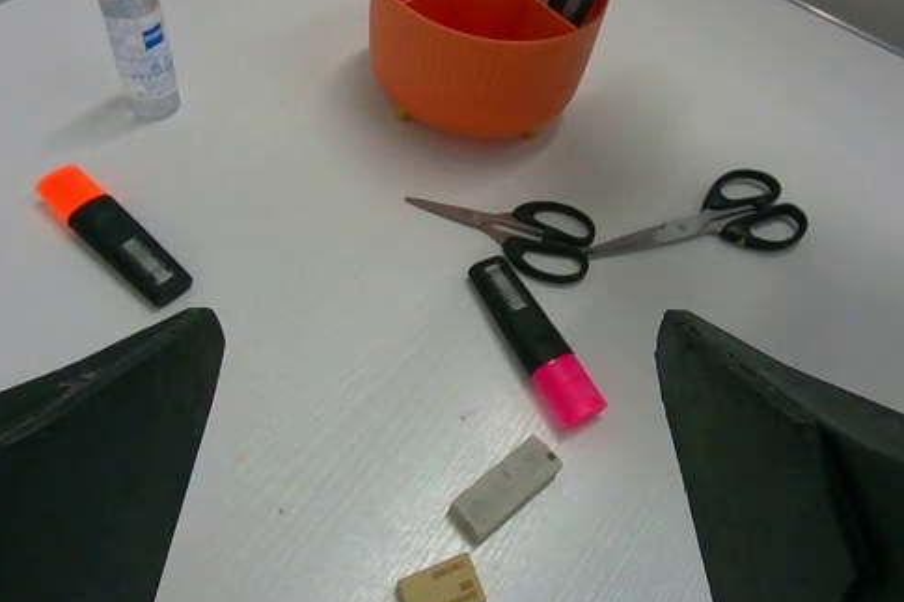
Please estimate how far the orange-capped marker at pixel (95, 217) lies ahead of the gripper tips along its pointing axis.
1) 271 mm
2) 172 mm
2) 172 mm
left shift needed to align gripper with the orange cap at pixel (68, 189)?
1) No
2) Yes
2) Yes
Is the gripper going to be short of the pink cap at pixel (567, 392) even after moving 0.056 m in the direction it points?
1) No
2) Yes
2) Yes
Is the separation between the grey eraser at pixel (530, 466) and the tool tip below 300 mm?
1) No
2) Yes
2) Yes
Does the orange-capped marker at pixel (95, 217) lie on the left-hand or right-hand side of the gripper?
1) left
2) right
1) left
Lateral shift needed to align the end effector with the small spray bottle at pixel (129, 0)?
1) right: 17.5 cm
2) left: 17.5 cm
2) left: 17.5 cm
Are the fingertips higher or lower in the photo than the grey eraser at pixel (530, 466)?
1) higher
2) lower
1) higher
